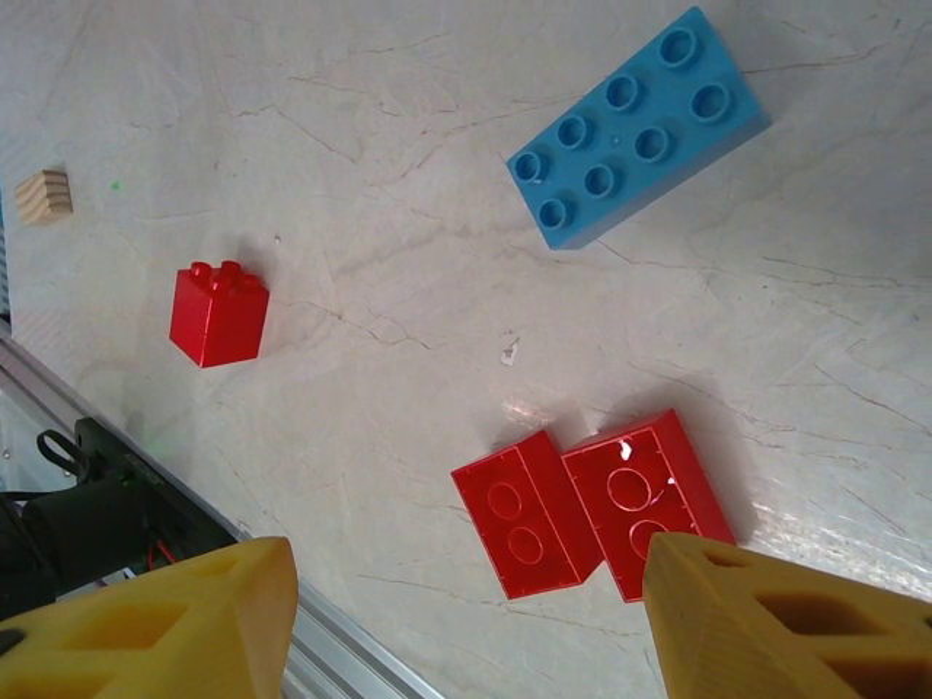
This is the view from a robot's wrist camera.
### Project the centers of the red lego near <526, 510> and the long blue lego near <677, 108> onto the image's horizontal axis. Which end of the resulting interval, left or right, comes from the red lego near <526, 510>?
Left.

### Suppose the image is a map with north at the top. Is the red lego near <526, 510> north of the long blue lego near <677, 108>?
No.

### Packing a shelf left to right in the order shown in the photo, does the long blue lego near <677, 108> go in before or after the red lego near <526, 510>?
After.

